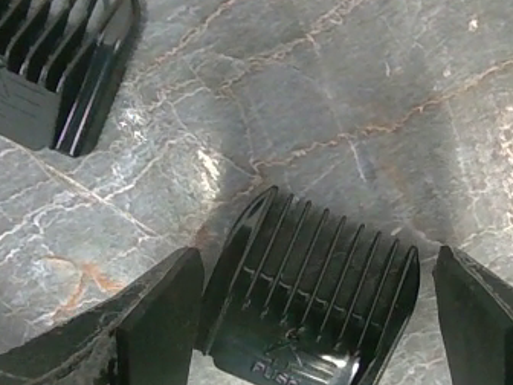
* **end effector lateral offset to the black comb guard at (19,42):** 67 mm left.
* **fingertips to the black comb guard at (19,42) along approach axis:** 30 mm.
